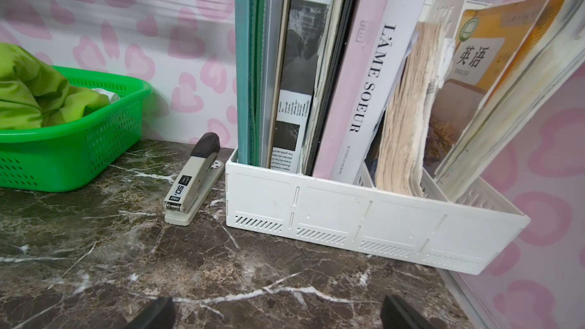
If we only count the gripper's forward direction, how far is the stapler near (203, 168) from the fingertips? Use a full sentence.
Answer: For the fingertips to be even with the stapler near (203, 168), the arm must advance 8.9 inches.
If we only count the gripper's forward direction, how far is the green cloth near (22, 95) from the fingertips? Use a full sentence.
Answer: For the fingertips to be even with the green cloth near (22, 95), the arm must advance 6.8 inches.
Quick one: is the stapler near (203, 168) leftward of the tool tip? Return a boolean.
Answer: True
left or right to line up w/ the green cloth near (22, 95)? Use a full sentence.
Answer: Relative to the end effector, the green cloth near (22, 95) falls on the left.
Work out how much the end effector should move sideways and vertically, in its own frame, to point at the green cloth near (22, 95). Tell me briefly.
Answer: It's 10.3 inches to the left and 2.6 inches up.
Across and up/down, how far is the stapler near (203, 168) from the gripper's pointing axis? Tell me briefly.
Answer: It's 4.2 inches to the left and 1.2 inches down.
